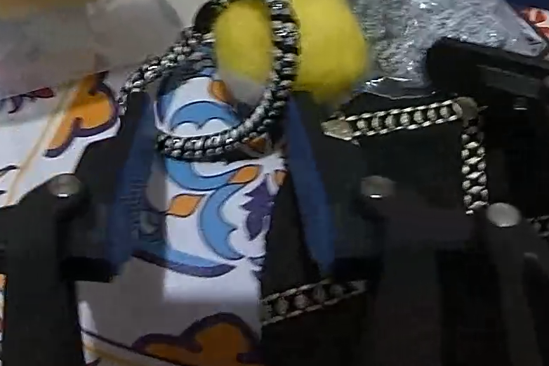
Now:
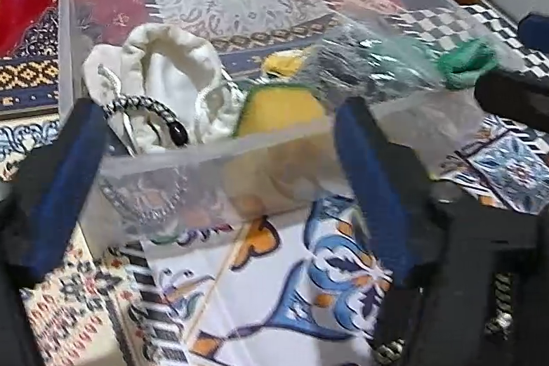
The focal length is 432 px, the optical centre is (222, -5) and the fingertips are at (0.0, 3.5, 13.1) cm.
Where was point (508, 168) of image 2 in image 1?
[466, 13]
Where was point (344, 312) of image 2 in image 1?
[216, 228]
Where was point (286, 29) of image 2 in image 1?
out of view
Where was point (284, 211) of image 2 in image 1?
[129, 65]
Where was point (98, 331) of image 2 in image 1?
out of view
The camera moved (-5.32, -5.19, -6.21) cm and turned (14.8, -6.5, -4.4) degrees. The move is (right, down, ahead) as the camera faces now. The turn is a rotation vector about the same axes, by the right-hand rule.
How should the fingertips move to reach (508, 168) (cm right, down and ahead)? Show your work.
Match in image 1: (466, 13)
Lens distortion: too large to triangulate
Depth by eye: about 23.0 cm
Right of the camera: about 19.6 cm
Down from the camera: about 11.8 cm
From the fingertips = (right, down, depth) - fingertips = (19.6, 11.8, 23.0) - (0.0, 3.5, 13.1) = (19.6, 8.3, 9.9) cm
Between the fingers? no
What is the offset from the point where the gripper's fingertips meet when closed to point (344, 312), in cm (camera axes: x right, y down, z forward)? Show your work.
Match in image 1: (216, 228)
Lens distortion: too large to triangulate
Depth by eye: about 15.5 cm
Right of the camera: about 5.7 cm
Down from the camera: about 14.8 cm
From the fingertips = (right, down, depth) - fingertips = (5.7, 14.8, 15.5) - (0.0, 3.5, 13.1) = (5.7, 11.3, 2.4) cm
Between the fingers? no
